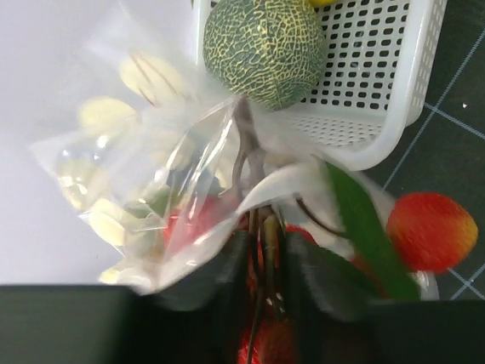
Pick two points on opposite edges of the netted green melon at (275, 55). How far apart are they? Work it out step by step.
Actual span ≈ 10.6 cm
Endpoints: (203, 55), (323, 55)
Span in pixels = 323 - 203 = 120 px
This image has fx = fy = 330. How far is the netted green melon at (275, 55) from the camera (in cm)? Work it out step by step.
Depth = focal length × actual span / span in pixels = 330 × 10.6 / 120 = 29.1 cm
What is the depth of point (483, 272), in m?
0.266
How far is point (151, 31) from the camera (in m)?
0.505
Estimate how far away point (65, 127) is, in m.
0.526
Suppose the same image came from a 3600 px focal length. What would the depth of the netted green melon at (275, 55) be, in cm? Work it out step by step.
Depth = focal length × actual span / span in pixels = 3600 × 10.6 / 120 = 318.0 cm
